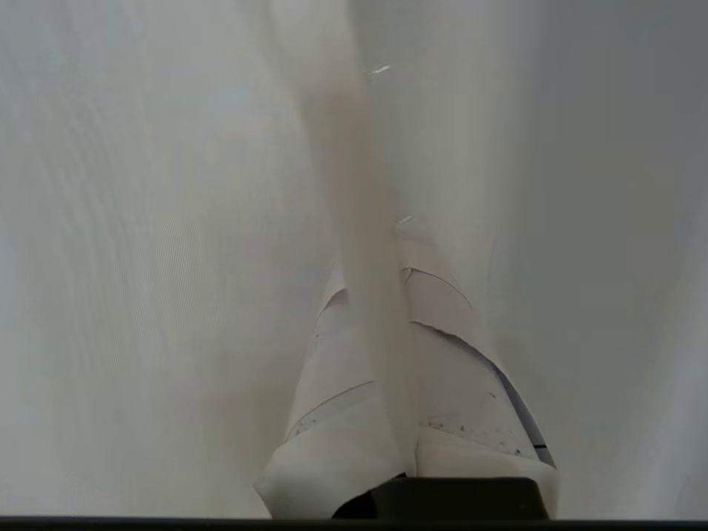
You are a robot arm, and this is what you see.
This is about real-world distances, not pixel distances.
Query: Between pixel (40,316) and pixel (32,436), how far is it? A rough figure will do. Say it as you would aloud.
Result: eleven centimetres
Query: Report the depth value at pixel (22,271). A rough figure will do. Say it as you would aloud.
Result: thirty-seven centimetres
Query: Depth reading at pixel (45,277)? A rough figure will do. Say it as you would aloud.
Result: thirty-seven centimetres
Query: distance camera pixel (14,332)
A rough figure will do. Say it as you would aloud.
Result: thirty-eight centimetres
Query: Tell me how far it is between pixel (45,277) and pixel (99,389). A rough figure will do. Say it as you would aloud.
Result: ten centimetres
